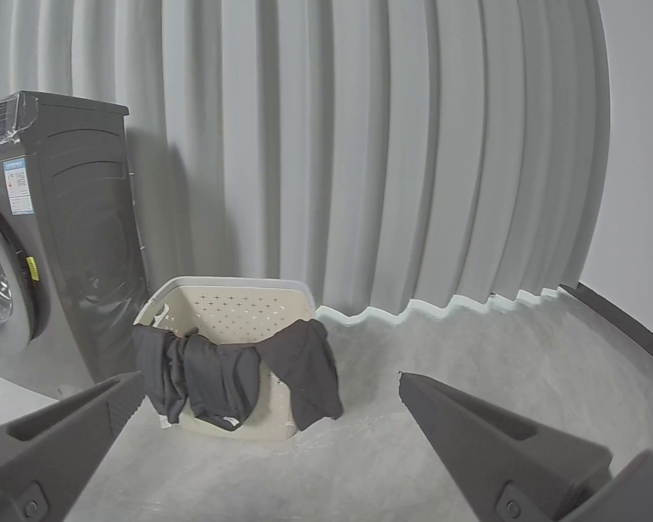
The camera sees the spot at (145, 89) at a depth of 688 mm.
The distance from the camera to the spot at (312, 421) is 525 mm.
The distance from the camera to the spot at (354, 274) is 1084 mm.
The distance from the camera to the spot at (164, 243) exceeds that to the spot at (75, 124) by 529 mm.
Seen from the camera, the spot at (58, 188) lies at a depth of 372 mm.
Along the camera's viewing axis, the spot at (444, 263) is 1172 mm out.
